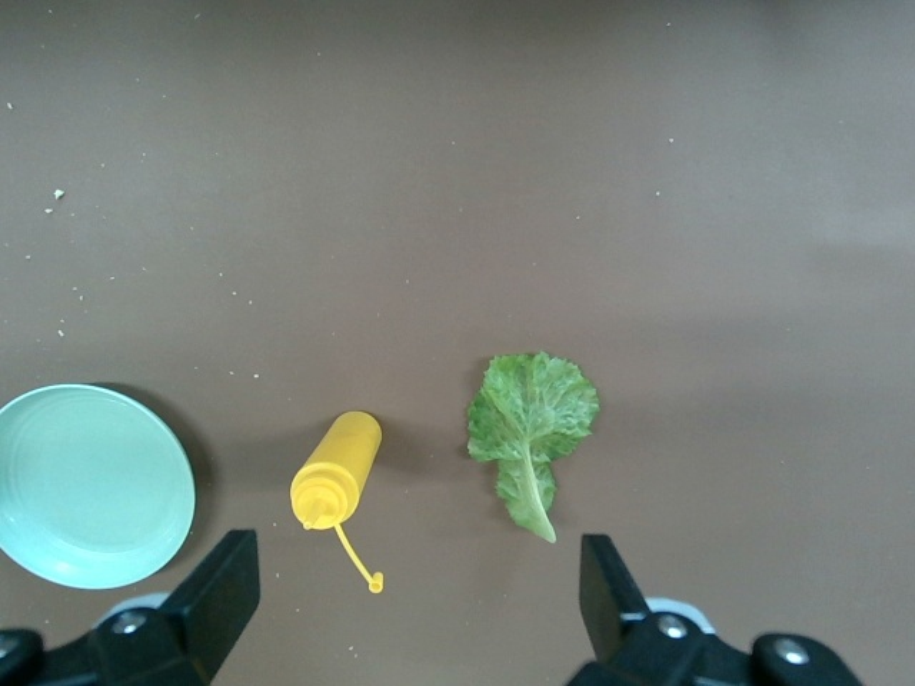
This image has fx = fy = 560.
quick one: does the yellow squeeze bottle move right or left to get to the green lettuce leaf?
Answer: right
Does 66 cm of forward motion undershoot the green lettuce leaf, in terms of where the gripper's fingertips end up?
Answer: no
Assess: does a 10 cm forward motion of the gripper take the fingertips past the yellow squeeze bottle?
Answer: no
